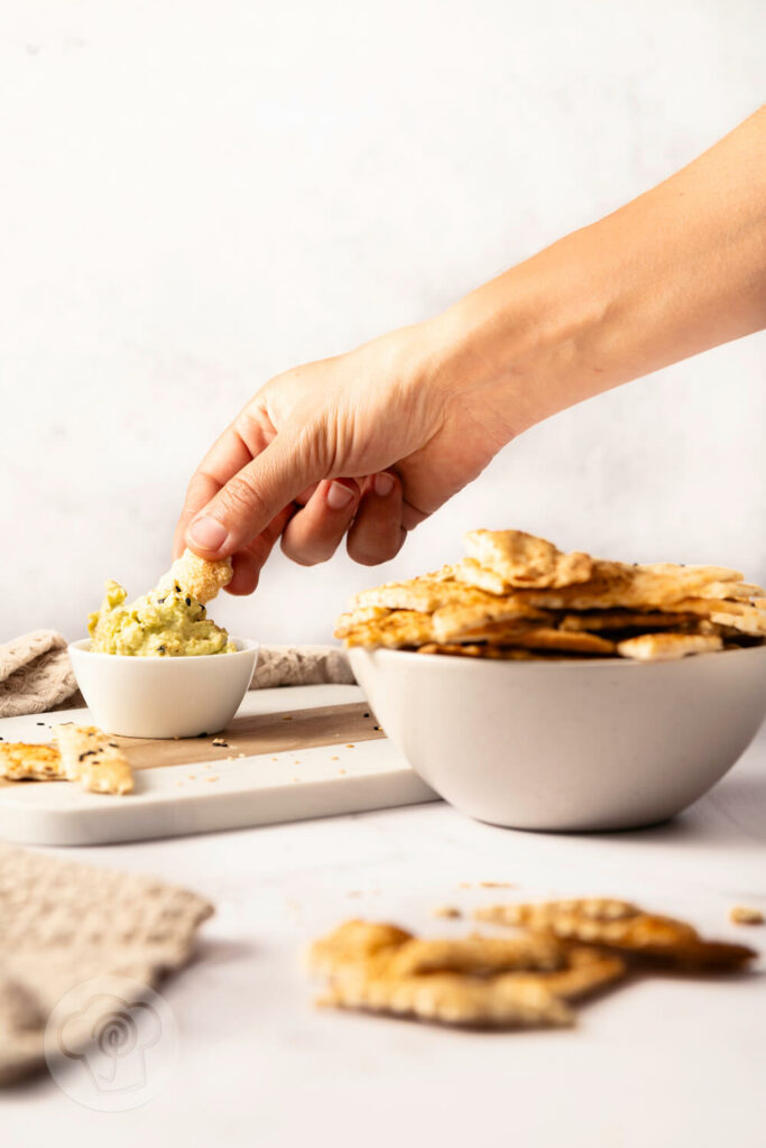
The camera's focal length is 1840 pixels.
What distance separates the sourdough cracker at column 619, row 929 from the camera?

57.7 cm

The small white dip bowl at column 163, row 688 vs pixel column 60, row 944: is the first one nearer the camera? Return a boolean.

false

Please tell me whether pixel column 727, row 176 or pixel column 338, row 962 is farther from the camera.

pixel column 727, row 176

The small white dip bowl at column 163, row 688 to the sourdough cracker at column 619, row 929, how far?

29.9 cm

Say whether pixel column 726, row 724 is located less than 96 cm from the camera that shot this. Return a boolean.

true

